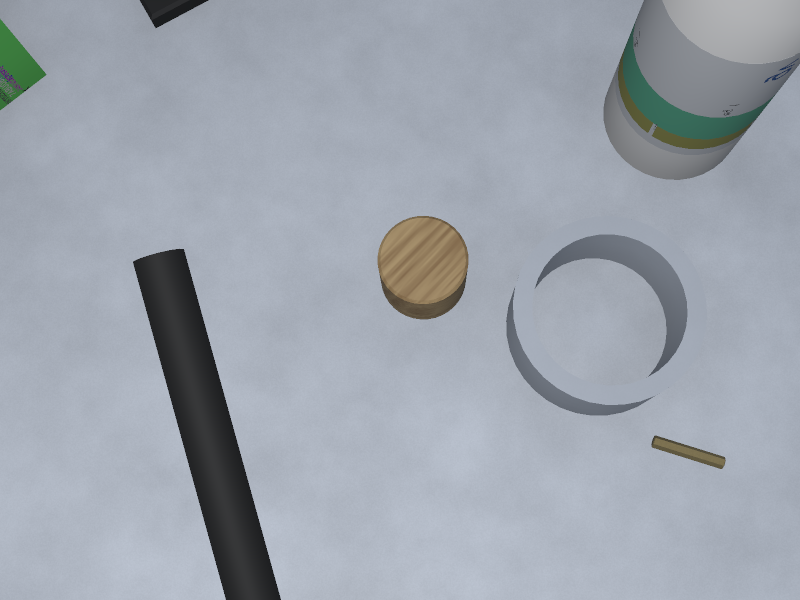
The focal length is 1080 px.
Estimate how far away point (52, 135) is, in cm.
60.9
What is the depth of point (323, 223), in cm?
59.4
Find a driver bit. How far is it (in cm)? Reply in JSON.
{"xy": [688, 452], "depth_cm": 55.7}
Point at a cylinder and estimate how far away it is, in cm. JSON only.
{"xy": [423, 267], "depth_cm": 54.3}
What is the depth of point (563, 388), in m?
0.523
